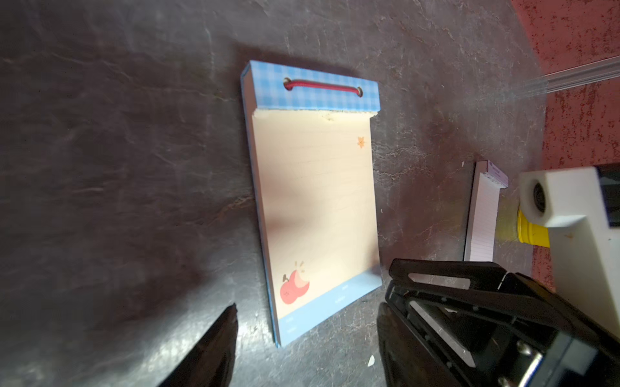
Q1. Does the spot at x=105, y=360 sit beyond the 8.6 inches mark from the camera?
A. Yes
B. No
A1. B

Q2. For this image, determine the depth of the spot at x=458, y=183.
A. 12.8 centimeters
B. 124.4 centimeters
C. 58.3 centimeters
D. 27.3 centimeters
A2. D

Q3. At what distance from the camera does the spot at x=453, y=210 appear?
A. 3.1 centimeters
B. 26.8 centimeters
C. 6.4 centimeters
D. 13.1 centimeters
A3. B

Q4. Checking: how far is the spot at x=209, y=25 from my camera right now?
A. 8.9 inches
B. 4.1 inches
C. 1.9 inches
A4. B

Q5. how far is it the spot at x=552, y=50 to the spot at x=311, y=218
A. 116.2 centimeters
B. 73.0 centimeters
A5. B

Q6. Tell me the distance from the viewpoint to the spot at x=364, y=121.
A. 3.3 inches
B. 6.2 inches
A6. B

